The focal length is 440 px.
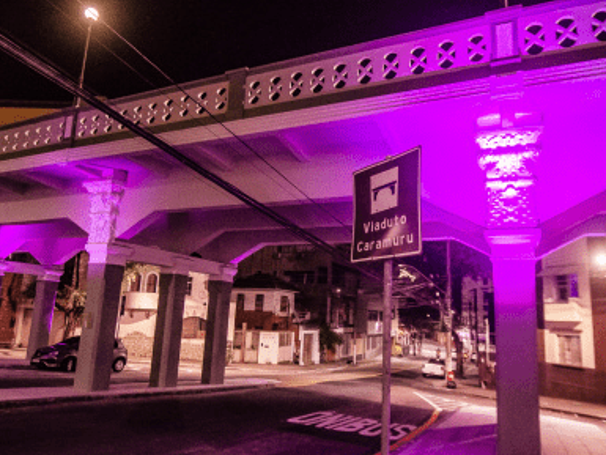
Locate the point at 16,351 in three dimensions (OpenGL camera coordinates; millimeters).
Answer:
(-16997, -7377, -26152)

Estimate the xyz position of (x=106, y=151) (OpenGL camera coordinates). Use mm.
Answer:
(-4692, 1809, -10513)

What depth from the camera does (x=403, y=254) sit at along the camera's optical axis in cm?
407

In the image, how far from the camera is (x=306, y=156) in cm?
933

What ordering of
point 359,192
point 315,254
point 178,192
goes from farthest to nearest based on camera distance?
1. point 315,254
2. point 178,192
3. point 359,192

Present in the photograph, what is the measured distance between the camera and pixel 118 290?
12.5m

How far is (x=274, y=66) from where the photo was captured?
9051 millimetres

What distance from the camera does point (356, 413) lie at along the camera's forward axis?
12138 millimetres

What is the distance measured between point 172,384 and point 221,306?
2.99 m

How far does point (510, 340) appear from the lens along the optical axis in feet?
22.3

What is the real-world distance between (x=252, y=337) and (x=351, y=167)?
28.1m

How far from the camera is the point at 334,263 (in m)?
44.8

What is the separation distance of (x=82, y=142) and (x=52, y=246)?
9226 mm

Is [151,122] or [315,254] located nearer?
[151,122]

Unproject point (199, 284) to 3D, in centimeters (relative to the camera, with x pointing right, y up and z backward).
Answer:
(-817, -446, -3448)

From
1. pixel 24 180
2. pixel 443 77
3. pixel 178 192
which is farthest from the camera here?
pixel 24 180

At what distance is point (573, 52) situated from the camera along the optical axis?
6.58 m

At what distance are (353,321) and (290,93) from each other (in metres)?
40.8

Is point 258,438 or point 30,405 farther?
point 30,405

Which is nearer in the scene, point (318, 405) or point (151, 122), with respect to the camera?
point (151, 122)

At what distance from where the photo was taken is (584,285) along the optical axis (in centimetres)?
1878

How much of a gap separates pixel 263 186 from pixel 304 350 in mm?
29813

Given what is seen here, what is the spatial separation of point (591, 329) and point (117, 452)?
18932mm
